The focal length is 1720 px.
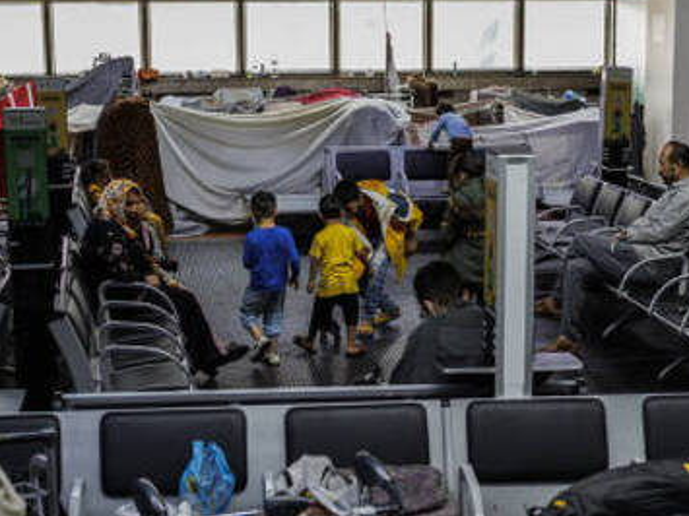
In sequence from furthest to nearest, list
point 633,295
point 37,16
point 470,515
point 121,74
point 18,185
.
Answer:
point 37,16
point 121,74
point 633,295
point 18,185
point 470,515

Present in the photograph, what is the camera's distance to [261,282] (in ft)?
37.5

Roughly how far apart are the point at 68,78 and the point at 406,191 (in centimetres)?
524

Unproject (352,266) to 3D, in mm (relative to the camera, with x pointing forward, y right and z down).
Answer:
(11347, 52, 59)

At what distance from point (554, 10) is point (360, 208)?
14.3 m

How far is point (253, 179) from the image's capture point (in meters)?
18.8

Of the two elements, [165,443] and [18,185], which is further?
[18,185]

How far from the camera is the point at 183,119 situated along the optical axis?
738 inches

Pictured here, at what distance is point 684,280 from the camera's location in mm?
11110

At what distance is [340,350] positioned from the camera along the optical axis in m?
12.2

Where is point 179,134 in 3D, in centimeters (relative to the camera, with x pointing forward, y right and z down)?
(1873, -178, -133)

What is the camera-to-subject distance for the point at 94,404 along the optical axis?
22.2 ft

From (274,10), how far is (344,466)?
1972 cm

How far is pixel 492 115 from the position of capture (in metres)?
20.3

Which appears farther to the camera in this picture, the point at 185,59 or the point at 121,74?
the point at 185,59

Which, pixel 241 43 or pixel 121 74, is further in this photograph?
pixel 241 43

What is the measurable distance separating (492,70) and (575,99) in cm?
416

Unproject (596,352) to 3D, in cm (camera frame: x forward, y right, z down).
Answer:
(1199, 177, 66)

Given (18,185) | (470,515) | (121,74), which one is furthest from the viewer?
(121,74)

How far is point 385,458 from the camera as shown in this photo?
599 centimetres

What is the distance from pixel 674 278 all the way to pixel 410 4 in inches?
583

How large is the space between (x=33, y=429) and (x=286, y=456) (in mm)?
900

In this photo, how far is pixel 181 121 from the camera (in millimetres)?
18737
